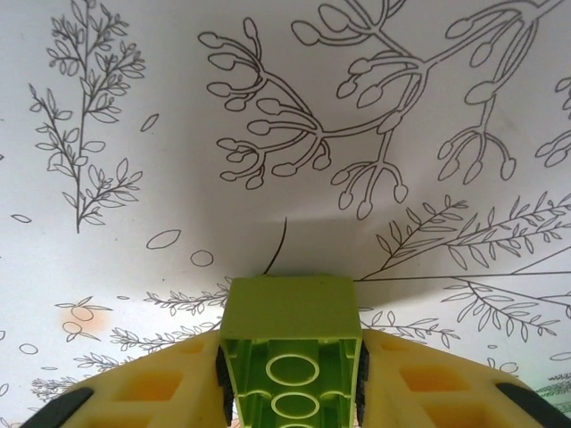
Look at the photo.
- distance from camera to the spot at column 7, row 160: 81 millimeters
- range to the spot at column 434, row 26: 63 millimeters
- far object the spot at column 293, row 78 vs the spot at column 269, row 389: The spot at column 269, row 389
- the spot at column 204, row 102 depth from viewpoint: 72 millimeters
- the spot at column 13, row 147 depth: 79 millimeters
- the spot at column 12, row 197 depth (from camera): 87 millimeters
